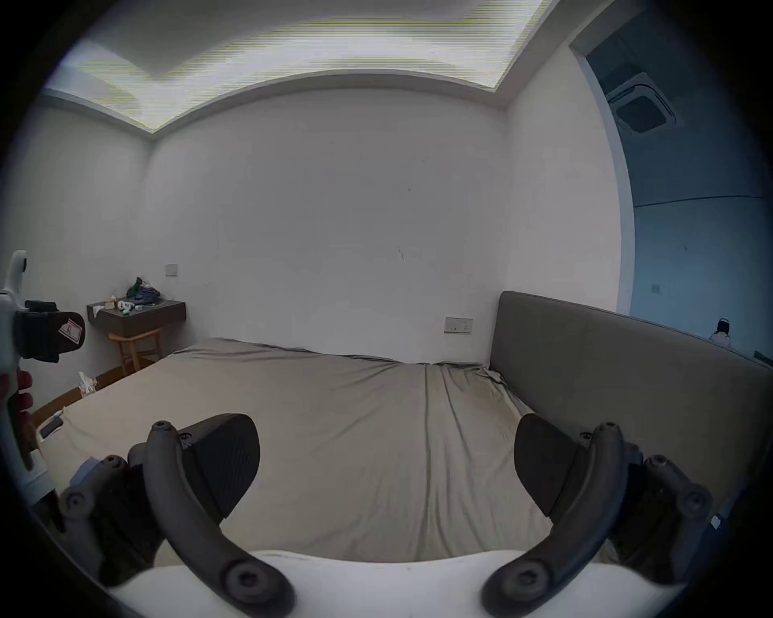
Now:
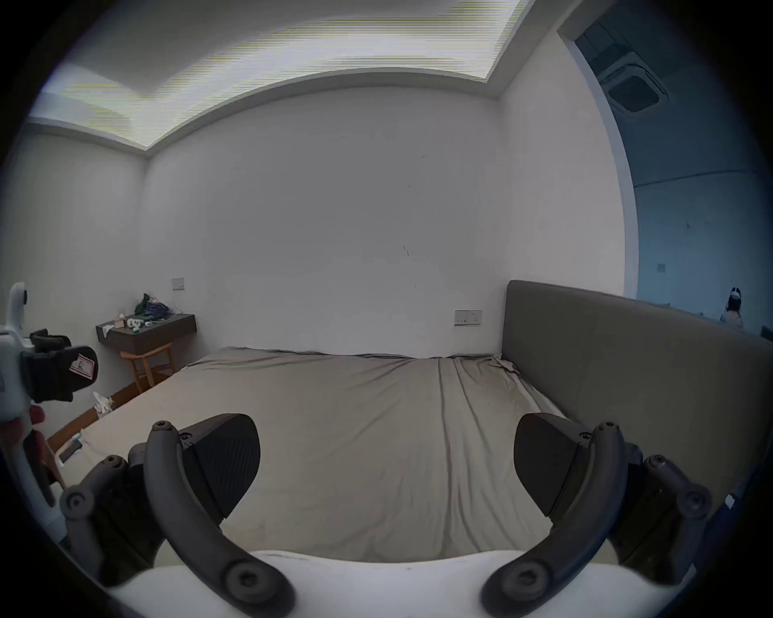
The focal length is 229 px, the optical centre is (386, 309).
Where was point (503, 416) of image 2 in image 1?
[487, 426]
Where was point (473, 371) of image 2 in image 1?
[460, 380]
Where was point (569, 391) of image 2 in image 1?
[555, 405]
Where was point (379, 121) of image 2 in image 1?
[385, 123]
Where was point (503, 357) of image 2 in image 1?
[490, 368]
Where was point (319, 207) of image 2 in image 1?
[318, 204]
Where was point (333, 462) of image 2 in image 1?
[312, 461]
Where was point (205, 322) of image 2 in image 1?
[195, 311]
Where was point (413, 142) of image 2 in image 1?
[417, 147]
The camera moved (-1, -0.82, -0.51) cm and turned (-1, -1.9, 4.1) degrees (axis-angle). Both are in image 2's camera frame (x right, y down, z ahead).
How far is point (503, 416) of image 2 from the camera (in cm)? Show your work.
Match in image 1: (487, 426)
Lens distortion: too large to triangulate
Depth by eye ≈ 76.7 cm
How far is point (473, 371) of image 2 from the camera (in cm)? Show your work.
Match in image 1: (460, 380)
Lens distortion: small
Corrected for the turn = (460, 380) rotated by (1, 1.9, -4.1) degrees = (473, 371)
Disparity in x = 473 - 473 = 0 px, too small to triangulate
Depth by eye ≈ 118.4 cm
